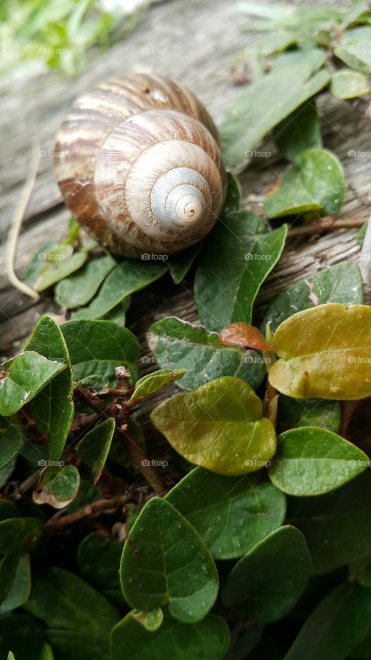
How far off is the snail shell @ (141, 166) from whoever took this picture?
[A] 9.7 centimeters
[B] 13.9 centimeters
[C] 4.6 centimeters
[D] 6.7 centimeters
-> B
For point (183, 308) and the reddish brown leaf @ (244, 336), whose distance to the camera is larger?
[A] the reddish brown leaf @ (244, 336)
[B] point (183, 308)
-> B
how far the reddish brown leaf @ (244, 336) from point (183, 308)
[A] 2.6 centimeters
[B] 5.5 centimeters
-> A
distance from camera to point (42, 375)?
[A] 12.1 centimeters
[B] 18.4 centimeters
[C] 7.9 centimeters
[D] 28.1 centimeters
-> A
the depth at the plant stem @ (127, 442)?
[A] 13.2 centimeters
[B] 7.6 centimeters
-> A
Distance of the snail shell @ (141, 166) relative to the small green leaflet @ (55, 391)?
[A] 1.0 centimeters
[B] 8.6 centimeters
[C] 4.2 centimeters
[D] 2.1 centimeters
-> C
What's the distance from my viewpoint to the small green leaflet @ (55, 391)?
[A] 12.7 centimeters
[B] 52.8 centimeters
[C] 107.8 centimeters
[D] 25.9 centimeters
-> A
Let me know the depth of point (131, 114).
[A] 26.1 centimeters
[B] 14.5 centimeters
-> B
